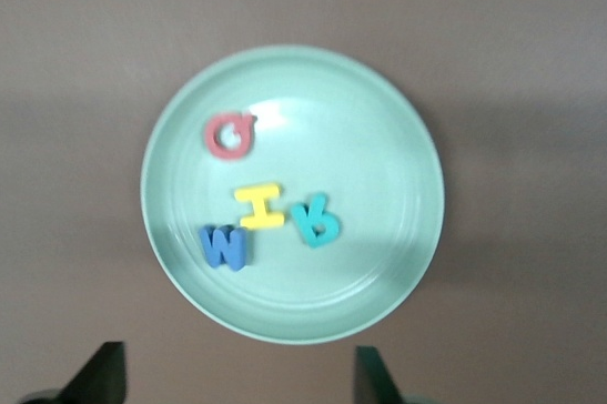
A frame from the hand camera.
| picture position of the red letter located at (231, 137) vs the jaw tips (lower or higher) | Higher |
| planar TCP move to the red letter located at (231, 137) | Left 1.5 centimeters / up 9.9 centimeters |
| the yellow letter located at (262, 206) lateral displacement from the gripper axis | Right 0.7 centimeters |
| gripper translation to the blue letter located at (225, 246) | Left 2.0 centimeters / up 2.1 centimeters / forward 14.8 centimeters |
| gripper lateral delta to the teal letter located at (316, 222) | Right 4.3 centimeters |
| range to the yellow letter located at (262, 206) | 29.8 centimeters |
